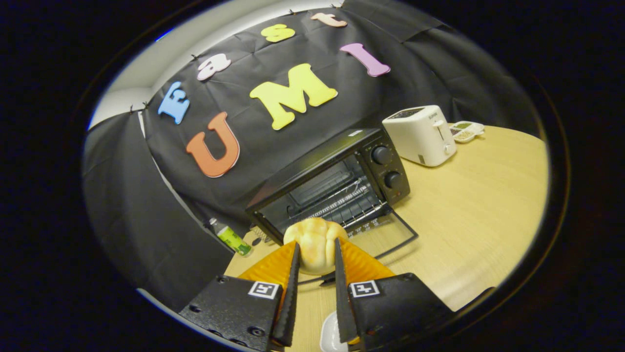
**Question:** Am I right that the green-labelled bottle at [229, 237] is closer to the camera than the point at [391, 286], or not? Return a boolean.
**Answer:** false

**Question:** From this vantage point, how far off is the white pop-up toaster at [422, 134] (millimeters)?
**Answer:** 311 millimeters

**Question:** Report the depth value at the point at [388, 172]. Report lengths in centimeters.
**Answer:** 28.4 centimeters

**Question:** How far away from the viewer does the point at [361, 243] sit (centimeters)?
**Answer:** 29.7 centimeters

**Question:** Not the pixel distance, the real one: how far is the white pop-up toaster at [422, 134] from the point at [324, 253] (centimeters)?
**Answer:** 37.2 centimeters

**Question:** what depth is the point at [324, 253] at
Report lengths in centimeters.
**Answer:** 12.4 centimeters

